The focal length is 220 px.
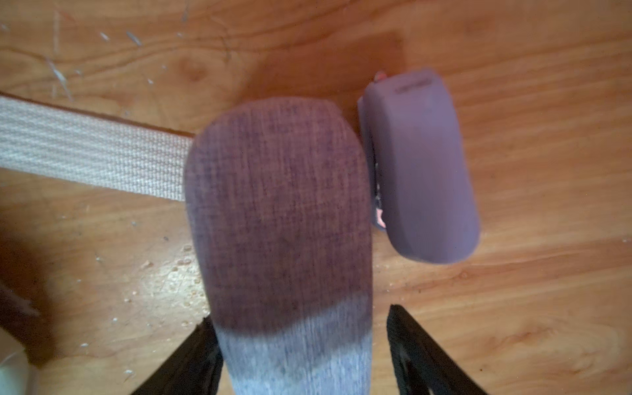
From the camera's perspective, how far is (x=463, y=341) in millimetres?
140

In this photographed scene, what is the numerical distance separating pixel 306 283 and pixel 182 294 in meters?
0.080

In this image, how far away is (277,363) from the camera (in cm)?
7.9

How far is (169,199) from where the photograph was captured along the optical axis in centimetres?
9.7

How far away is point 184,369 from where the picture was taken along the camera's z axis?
0.064m

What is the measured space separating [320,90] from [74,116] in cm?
9.4

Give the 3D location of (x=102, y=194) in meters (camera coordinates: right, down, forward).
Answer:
(-0.088, 0.001, 0.094)

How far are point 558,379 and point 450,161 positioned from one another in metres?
0.214

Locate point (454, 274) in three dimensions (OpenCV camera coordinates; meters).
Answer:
(0.080, 0.043, 0.122)

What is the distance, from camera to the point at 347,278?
2.89 inches

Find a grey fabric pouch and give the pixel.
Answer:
[280, 211]

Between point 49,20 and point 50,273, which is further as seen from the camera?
point 50,273

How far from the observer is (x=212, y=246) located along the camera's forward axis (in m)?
0.065

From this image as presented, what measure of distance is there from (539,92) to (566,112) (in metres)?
0.018

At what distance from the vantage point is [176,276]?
0.109m

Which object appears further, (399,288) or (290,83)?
(399,288)

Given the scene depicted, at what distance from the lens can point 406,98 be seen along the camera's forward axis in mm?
66
